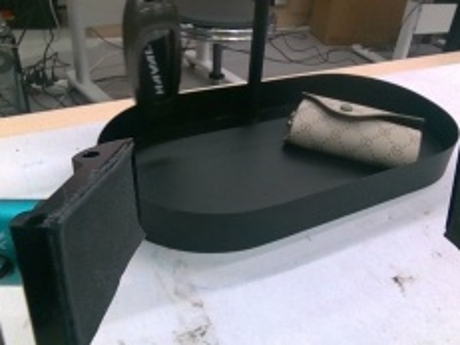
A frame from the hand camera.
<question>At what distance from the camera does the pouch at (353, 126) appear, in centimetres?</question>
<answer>Close to 34.4 cm.</answer>
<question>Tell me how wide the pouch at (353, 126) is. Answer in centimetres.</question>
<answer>I'd say 4.3 cm.</answer>
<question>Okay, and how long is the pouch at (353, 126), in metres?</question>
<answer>Around 0.102 m, longest side.</answer>
